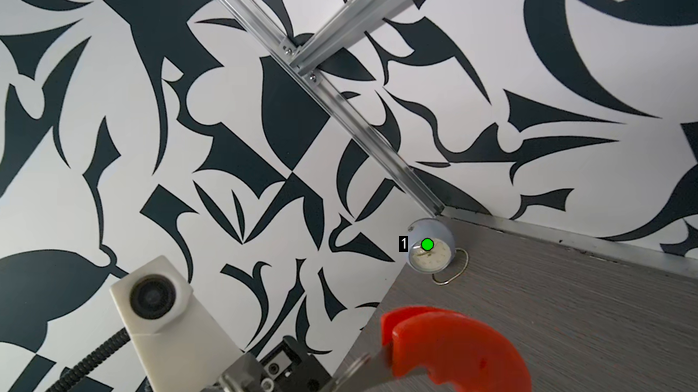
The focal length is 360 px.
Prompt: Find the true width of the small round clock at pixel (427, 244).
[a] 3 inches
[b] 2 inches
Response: a

